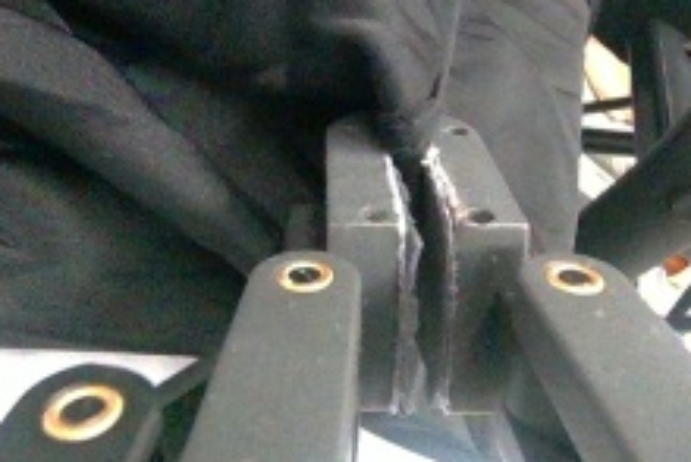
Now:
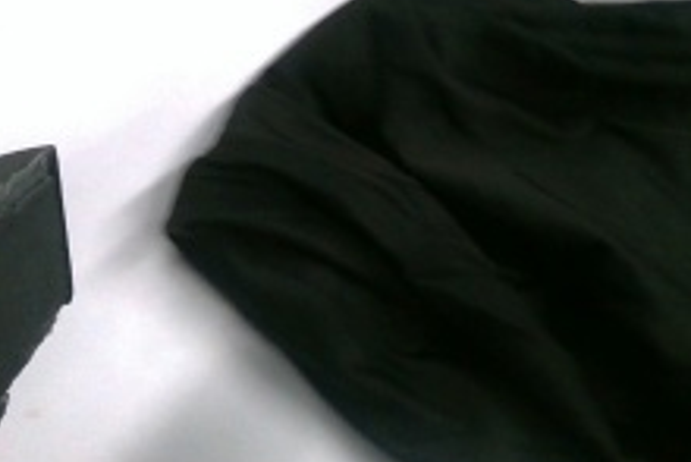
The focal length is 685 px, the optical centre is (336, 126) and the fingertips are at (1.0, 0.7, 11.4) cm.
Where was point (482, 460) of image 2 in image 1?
[46, 302]
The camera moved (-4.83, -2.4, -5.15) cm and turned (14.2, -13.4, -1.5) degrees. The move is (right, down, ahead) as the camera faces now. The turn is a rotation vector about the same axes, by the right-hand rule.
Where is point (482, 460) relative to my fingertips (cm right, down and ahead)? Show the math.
In image 1: (46, 302)
Lens distortion: small
Corrected for the turn = (46, 302) rotated by (-14.2, 13.4, 1.5) degrees = (196, 473)
Shift in x = 196 − 482 = -286 px
Pixels from centre = 196 − 336 = -140 px
Depth = (focal length × move right − pixels from centre × move ahead) / shift = (685 × (-4.83) − (-140) × (-5.15)) / (-286) = (-3308.55 − 721) / (-286) = -4029.55 / (-286) = 14.1 cm
Right of the camera = (x − centre x) × depth / focal length = (482 − 336) × 14.1 / 685 = 3.0 cm
Down from the camera = (y − centre y) × depth / focal length = (460 − 126) × 14.1 / 685 = 6.9 cm
From the fingertips = (right, down, depth) − fingertips = (3.0, 6.9, 14.1) − (1.0, 0.7, 11.4) = (2.0, 6.2, 2.7) cm
Between the fingers? no
